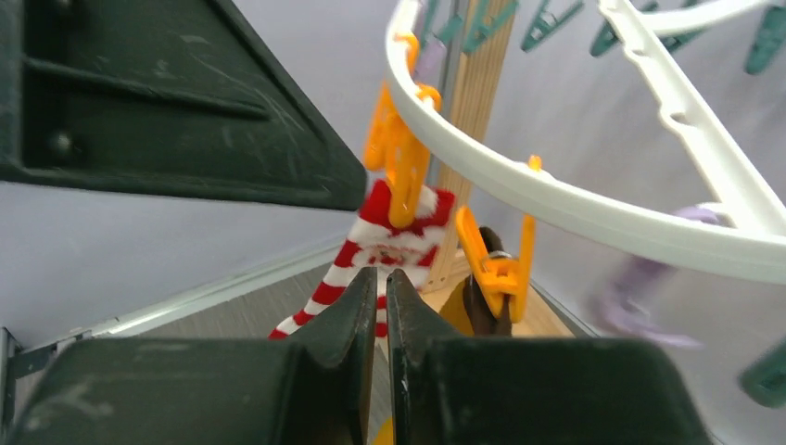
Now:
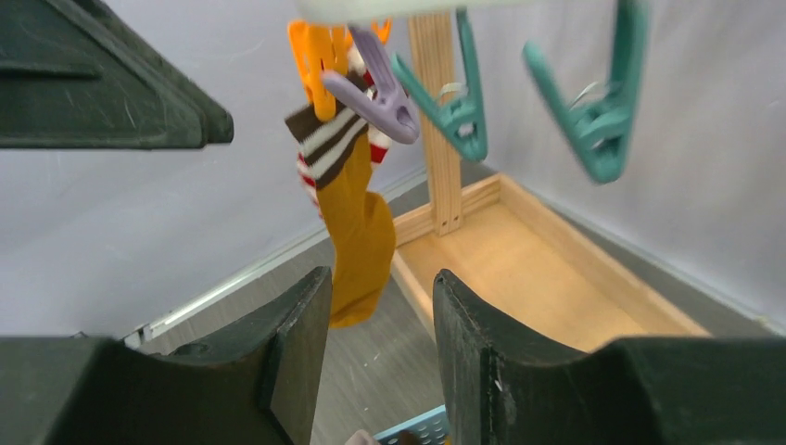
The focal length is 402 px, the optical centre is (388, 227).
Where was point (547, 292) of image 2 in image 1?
hidden
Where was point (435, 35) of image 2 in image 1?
[475, 113]
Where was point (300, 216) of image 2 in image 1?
[280, 241]
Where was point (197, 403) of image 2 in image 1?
on the gripper
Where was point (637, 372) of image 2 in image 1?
on the gripper
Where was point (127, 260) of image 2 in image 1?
[83, 257]
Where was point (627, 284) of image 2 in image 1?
hidden
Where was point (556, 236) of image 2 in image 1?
[535, 318]
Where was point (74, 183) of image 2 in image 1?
hidden
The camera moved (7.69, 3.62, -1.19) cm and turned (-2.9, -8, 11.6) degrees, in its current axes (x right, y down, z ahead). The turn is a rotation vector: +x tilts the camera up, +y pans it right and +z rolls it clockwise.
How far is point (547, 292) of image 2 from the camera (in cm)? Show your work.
Match in image 1: hidden, so can't triangulate
Depth by eye ≈ 52.9 cm
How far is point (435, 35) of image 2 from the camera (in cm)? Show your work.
Match in image 1: (475, 113)
Lens distortion: small
Without the rotation = (475, 113) rotated by (2.9, 8, -11.6) degrees = (509, 64)
Shift in x = 509 − 435 = 74 px
Pixels from centre = 509 − 388 = 121 px
Depth = (focal length × move right − pixels from centre × move ahead) / shift = (402 × 7.69 − 121 × (-1.19)) / 74 = (3091.38 − (-143.99)) / 74 = 3235.37 / 74 = 43.7 cm
